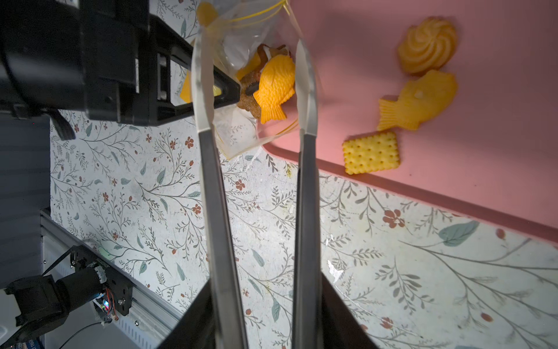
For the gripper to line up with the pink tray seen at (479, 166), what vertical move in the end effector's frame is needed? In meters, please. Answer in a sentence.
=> The TCP, moving up or down in the tool frame to center on the pink tray seen at (479, 166), needs to go 0.019 m up.
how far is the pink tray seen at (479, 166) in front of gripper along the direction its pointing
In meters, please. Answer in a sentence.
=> The gripper's remaining advance to be level with the pink tray seen at (479, 166) is 0.085 m.
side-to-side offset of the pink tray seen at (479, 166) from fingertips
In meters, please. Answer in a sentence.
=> For the fingers to line up with the pink tray seen at (479, 166), the hand should shift 0.172 m right.
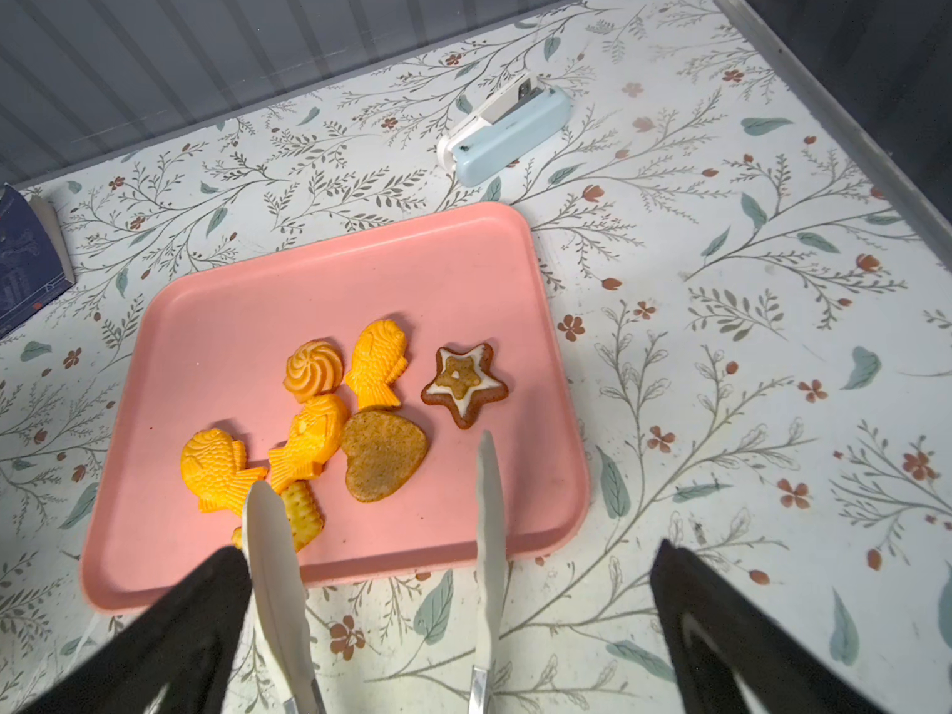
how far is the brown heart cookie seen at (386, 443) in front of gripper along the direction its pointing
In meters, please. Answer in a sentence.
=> The gripper's remaining advance to be level with the brown heart cookie seen at (386, 443) is 0.127 m.
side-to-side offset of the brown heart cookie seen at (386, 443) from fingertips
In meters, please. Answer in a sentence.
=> For the fingers to line up with the brown heart cookie seen at (386, 443), the hand should shift 0.043 m left.
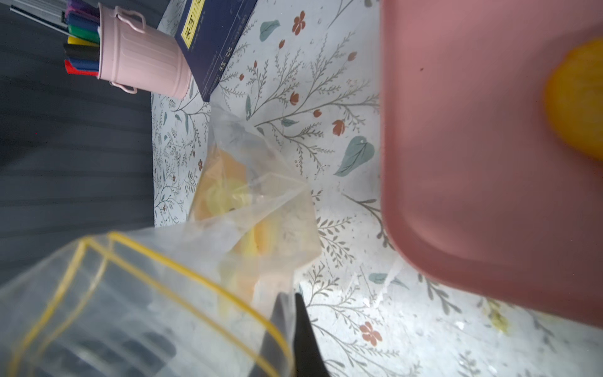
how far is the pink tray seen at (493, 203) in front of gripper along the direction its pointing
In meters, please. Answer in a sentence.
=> The gripper's remaining advance to be level with the pink tray seen at (493, 203) is 0.021 m.
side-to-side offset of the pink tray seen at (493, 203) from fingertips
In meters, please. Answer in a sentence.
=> For the fingers to line up with the pink tray seen at (493, 203), the hand should shift 0.092 m right.
